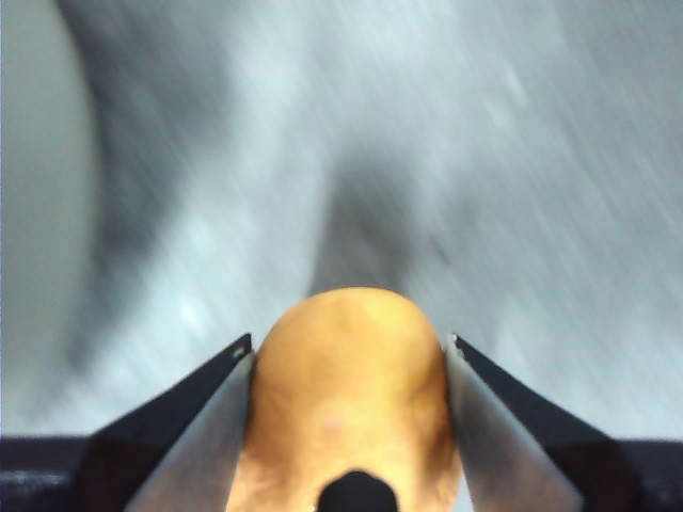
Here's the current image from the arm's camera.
the surface at <473, 256> distance from viewpoint: 0.16 metres
nearer item, the surface at <377, 437> vs the surface at <124, 54>: the surface at <377, 437>
the surface at <518, 459> observed depth: 0.09 metres
3D distance between the surface at <377, 437> and the surface at <320, 268>: 0.08 metres
depth of the surface at <379, 36>: 0.16 metres
the surface at <320, 268>-the surface at <286, 426> closer to camera: the surface at <286, 426>
the surface at <124, 54> to the surface at <473, 256> straight line: 0.14 metres
distance the surface at <518, 459> to the surface at <286, 426>: 0.05 metres
